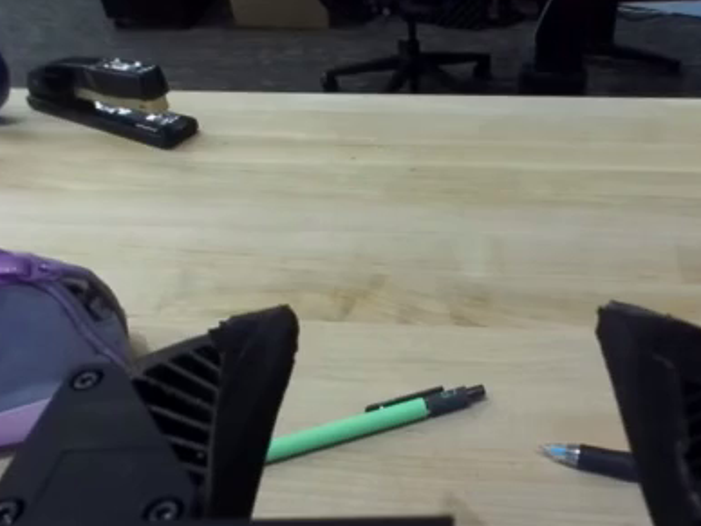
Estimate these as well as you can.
The distance between the lens and the green pen located at column 373, row 418 is 34.0 cm.
Measured point to point, the spot at pixel column 20, row 268 and the dark pen located at column 589, row 458 are 28.4 cm apart.
Taking depth into account, the spot at pixel column 665, row 65 and the green pen located at column 373, row 418 are 282.0 cm apart.
The depth of the dark pen located at column 589, row 458 is 30.7 cm.
Going straight from the spot at pixel column 635, row 64 to the spot at pixel column 344, row 78 covers 125.5 cm.
distance from the spot at pixel column 118, row 197 to the spot at pixel column 326, row 62 is roughly 258.6 cm
